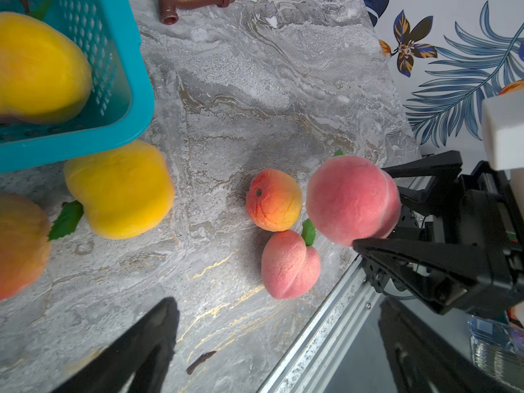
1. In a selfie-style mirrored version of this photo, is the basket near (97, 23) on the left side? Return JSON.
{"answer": "no"}
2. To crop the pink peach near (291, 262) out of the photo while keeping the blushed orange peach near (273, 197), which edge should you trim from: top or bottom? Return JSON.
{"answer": "bottom"}
